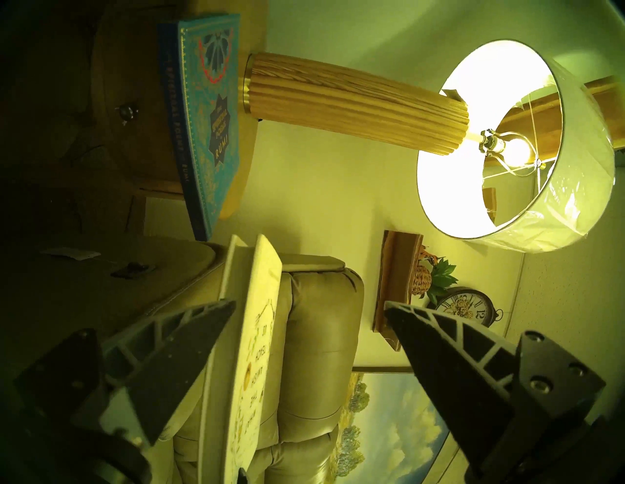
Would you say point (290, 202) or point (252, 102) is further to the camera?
point (290, 202)

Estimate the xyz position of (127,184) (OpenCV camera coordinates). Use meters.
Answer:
(-0.267, -0.082, 0.312)

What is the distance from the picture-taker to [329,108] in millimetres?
401

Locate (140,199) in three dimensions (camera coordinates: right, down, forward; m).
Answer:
(-0.854, -0.207, 1.105)

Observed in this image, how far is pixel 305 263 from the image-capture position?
0.87 m

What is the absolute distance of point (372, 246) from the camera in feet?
4.39

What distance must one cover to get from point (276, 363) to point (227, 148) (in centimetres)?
71.8

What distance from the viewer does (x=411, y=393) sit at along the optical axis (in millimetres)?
1434

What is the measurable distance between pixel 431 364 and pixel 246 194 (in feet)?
4.05

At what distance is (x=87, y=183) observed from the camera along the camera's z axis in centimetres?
67.7

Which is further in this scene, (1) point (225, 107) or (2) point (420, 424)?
(2) point (420, 424)

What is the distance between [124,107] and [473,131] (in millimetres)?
620

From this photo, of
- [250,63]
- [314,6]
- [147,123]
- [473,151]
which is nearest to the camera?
[147,123]

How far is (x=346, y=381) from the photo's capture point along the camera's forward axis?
2.961 ft

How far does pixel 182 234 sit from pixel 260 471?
1142mm

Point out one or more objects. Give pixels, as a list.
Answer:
- book [257, 338]

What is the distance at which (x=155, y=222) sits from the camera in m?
1.17

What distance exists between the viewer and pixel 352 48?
2.301 ft
